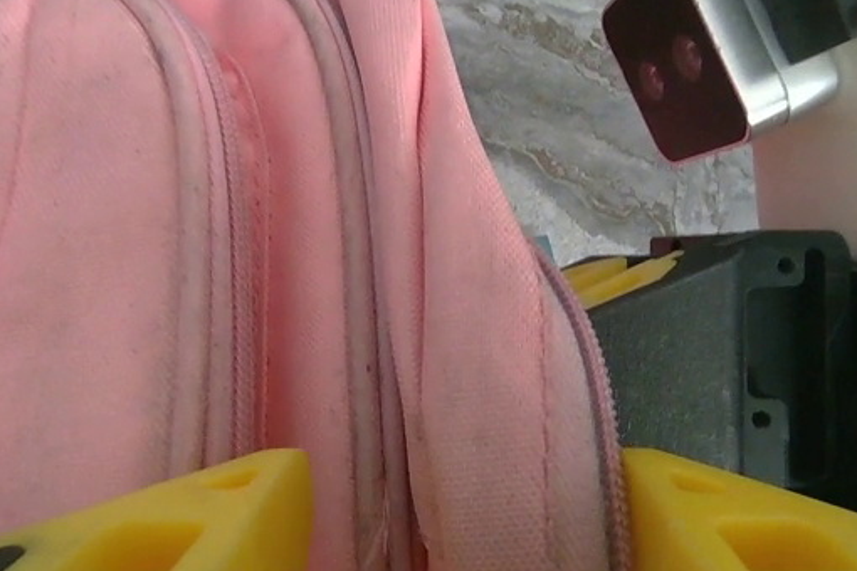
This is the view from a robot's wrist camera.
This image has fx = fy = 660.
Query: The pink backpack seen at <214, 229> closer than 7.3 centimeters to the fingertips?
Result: yes
